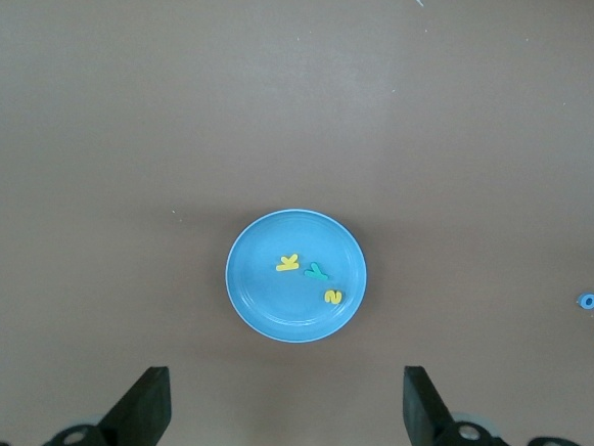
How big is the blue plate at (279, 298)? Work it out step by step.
Actual size ≈ 19.6 cm
Edges: (226, 275), (365, 275)
Size in the image = 365 - 226 = 139 px
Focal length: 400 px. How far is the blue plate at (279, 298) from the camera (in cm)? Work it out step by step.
Depth = focal length * actual size / size in the image = 400 * 19.6 / 139 = 56.4 cm
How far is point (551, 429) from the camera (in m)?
0.647
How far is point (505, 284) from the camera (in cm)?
59.1
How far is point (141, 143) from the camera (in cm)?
53.8
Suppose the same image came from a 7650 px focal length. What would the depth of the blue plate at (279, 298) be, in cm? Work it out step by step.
Depth = focal length * actual size / size in the image = 7650 * 19.6 / 139 = 1078.7 cm
